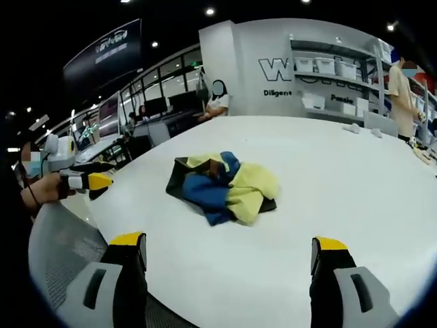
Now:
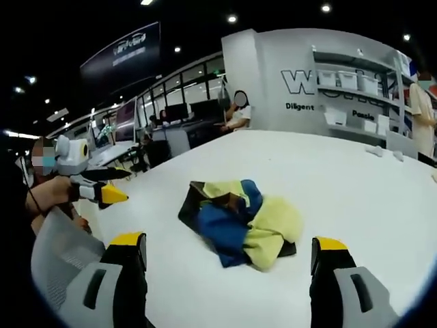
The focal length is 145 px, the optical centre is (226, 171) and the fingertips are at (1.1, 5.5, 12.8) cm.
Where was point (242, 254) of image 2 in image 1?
[227, 210]
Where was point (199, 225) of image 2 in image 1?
[185, 192]
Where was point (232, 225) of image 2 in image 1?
[215, 187]
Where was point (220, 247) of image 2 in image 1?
[206, 207]
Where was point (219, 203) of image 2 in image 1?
[202, 171]
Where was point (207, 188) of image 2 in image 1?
[190, 162]
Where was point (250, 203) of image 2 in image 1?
[230, 168]
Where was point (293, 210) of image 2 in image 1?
[269, 172]
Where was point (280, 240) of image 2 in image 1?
[260, 196]
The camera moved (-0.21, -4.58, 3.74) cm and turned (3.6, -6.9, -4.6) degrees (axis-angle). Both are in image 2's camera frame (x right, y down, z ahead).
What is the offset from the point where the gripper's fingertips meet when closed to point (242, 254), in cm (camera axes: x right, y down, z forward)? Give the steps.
Match in image 1: (227, 210)
Lens distortion: too large to triangulate
Estimated depth ≈ 20.2 cm
Right of the camera ≈ 2.6 cm
Down from the camera ≈ 13.2 cm
Offset = (right, down, depth) - fingertips = (2.6, 13.2, 20.2) - (1.1, 5.5, 12.8) = (1.5, 7.7, 7.4) cm
Between the fingers? no
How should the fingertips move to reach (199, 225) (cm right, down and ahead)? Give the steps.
Match in image 1: (185, 192)
Lens distortion: too large to triangulate
Estimated depth ≈ 24.7 cm
Right of the camera ≈ -4.8 cm
Down from the camera ≈ 9.7 cm
Offset = (right, down, depth) - fingertips = (-4.8, 9.7, 24.7) - (1.1, 5.5, 12.8) = (-5.9, 4.2, 11.9) cm
Between the fingers? no
